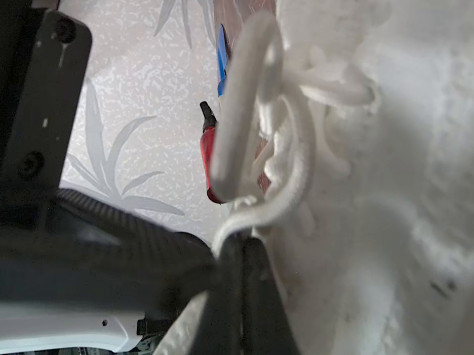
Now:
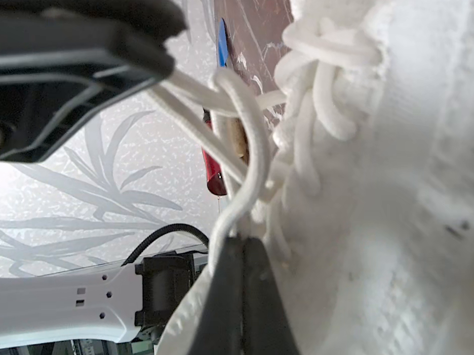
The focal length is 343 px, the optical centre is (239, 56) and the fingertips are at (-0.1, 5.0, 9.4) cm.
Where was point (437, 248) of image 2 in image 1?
[424, 303]
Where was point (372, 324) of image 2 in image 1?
out of view
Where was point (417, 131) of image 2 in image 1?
[409, 175]
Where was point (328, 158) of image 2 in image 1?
[322, 197]
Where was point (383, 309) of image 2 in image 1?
[377, 353]
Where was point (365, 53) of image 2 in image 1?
[356, 93]
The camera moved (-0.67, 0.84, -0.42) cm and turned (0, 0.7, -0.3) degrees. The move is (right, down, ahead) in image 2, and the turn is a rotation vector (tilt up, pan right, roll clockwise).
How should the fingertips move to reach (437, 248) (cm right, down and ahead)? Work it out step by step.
Match in image 1: (424, 303)
Lens distortion: small
Without the rotation = (424, 303) rotated by (0, -0.7, 0.3) degrees = (417, 302)
Parallax in y = 302 - 248 = 54 px
Pixels from centre = 302 - 56 = 246 px
Depth = (focal length × move down - pixels from centre × move ahead) / parallax = (343 × 0.84 - 246 × (-0.42)) / 54 = (288.12 - (-103.32)) / 54 = 391.44 / 54 = 7.2 cm
Right of the camera ≈ 4.2 cm
Down from the camera ≈ 3.8 cm
From the fingertips = (right, down, depth) - fingertips = (4.2, 3.8, 7.2) - (-0.1, 5.0, 9.4) = (4.3, -1.2, -2.2) cm
Would closing now pinch that exact spot? no
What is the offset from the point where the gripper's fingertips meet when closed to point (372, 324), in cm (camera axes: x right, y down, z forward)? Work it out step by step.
Match in image 1: out of view, so can't triangulate
Depth ≈ 9.2 cm
Right of the camera ≈ 3.6 cm
Down from the camera ≈ 6.8 cm
From the fingertips = (right, down, depth) - fingertips = (3.6, 6.8, 9.2) - (-0.1, 5.0, 9.4) = (3.7, 1.8, -0.2) cm
Would closing now pinch that exact spot? maybe
